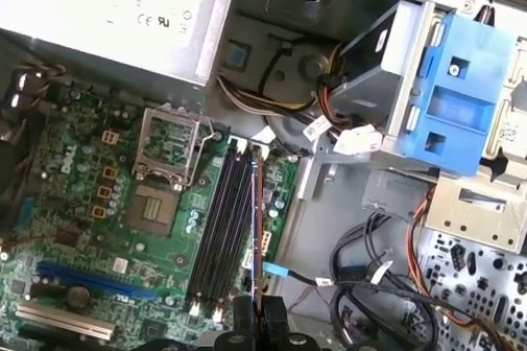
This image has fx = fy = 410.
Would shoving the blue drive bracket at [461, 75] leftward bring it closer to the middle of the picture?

Yes.

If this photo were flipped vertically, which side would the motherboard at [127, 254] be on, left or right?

Left.

